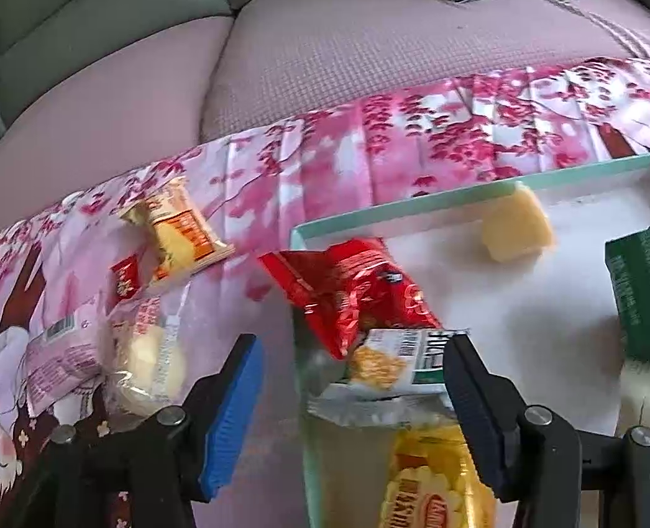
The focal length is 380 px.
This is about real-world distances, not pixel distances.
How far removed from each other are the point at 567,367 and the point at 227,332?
0.199m

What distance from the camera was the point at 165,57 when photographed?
58.5 centimetres

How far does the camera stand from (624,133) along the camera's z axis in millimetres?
238

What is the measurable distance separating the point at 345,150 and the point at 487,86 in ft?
0.497

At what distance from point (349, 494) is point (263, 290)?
134 millimetres

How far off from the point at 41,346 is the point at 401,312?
25.5 centimetres

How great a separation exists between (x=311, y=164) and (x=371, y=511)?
24.2 centimetres

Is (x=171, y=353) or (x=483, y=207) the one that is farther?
(x=483, y=207)

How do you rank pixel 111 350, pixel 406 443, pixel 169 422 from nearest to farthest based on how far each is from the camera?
pixel 169 422 < pixel 406 443 < pixel 111 350

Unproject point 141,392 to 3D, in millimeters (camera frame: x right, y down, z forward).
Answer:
(-101, 70, 183)

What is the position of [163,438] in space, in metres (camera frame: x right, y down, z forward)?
(-0.035, 0.037, 0.070)

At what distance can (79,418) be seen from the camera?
0.733 ft

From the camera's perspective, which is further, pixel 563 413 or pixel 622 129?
pixel 622 129

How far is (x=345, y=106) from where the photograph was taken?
0.326 m

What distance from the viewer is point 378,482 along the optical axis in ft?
0.541

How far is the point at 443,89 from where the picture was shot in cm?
31.4

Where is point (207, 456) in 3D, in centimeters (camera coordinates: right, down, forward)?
(-2.5, 4.1, 7.1)

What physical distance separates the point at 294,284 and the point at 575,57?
15.85 inches

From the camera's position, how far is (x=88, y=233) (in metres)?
0.321

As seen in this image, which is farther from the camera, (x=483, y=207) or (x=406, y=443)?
(x=483, y=207)

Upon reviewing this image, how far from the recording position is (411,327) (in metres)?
0.181

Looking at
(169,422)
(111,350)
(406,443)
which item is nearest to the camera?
(169,422)

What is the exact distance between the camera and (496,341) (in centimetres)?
18.6
